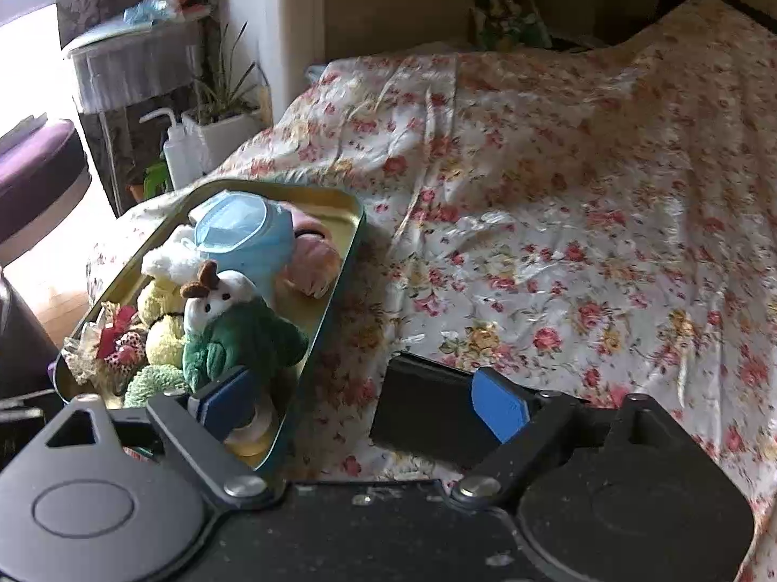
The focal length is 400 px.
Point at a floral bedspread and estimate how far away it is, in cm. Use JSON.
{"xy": [576, 222], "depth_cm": 39.5}
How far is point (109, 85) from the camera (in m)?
0.613
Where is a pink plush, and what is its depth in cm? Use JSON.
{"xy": [311, 270], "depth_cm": 32.3}
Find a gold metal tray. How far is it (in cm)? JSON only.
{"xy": [338, 210], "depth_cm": 41.1}
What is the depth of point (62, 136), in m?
0.672
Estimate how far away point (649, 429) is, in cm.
7.1
